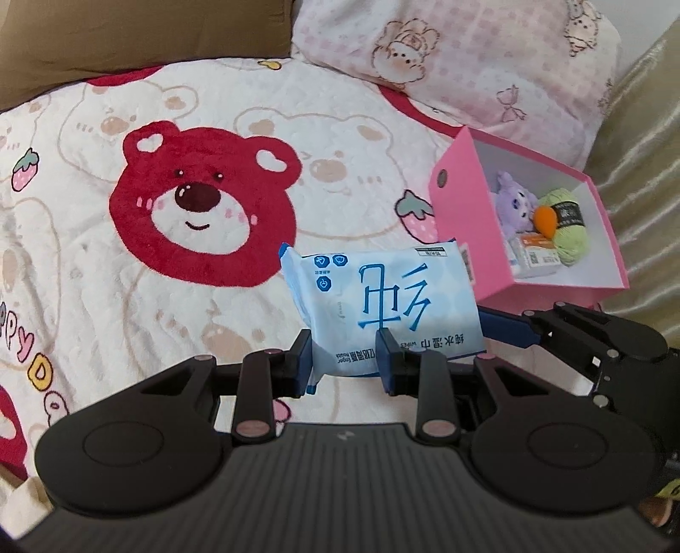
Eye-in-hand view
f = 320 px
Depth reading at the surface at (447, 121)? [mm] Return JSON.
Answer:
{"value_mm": 502}
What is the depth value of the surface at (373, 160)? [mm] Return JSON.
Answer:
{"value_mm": 416}
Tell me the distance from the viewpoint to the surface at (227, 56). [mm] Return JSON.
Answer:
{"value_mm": 411}
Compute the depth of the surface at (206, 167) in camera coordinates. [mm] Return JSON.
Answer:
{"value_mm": 339}
